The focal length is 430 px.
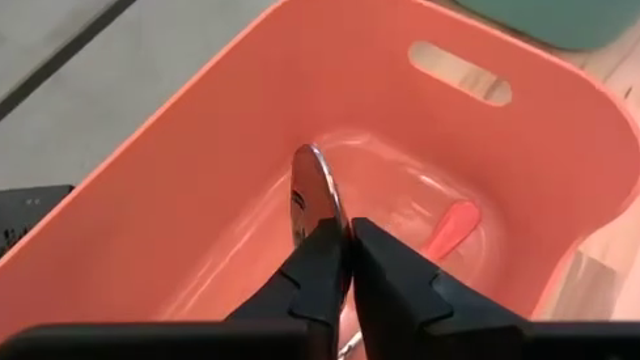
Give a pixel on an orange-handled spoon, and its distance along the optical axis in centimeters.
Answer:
(453, 228), 27.8 centimeters

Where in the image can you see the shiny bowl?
[309,187]

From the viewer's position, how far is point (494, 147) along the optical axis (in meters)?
0.246

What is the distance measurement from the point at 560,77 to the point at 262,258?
0.636 feet

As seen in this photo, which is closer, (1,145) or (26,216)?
(26,216)

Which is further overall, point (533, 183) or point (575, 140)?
point (533, 183)

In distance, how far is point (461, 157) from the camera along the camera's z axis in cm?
27.1

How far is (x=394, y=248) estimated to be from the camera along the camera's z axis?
8.7 centimetres

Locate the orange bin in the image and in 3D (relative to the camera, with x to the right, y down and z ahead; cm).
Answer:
(512, 160), at (10.8, -1.1, 24.2)

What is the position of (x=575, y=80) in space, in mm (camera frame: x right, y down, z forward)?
(113, -44, 188)

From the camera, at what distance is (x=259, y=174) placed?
10.93 inches

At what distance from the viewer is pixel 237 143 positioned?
24.2 centimetres

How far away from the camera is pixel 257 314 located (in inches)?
2.38

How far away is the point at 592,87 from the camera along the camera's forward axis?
0.184m

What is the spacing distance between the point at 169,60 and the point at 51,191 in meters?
0.902

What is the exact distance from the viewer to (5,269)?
0.534ft

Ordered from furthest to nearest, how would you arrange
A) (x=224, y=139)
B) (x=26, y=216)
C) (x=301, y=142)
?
(x=26, y=216)
(x=301, y=142)
(x=224, y=139)

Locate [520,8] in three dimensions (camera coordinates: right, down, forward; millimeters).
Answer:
(153, -132, 323)

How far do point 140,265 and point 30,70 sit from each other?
159.0 centimetres

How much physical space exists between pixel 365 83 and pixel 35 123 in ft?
4.727
